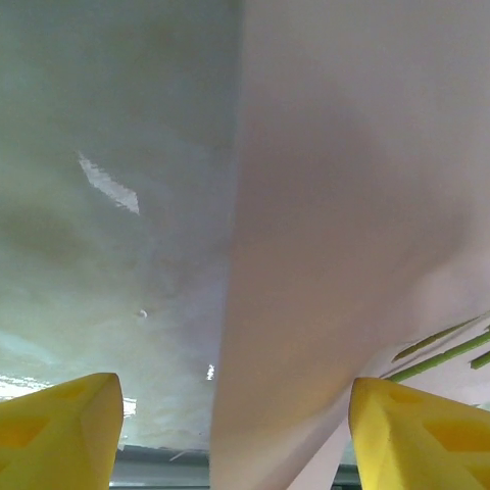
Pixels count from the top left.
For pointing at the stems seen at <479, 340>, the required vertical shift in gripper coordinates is down.
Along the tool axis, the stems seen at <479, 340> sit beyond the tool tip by 10.5 centimeters.
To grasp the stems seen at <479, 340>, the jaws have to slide right.
